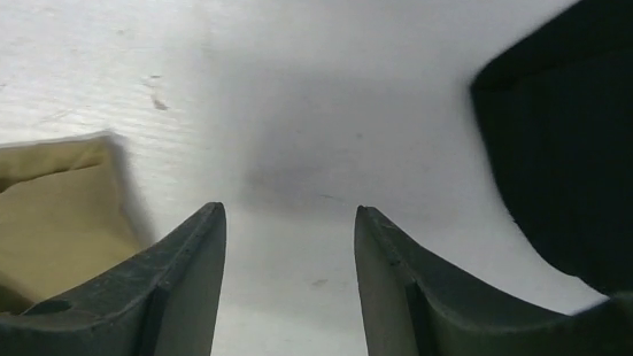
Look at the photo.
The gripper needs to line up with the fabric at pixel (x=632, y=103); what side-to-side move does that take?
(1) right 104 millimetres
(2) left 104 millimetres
1
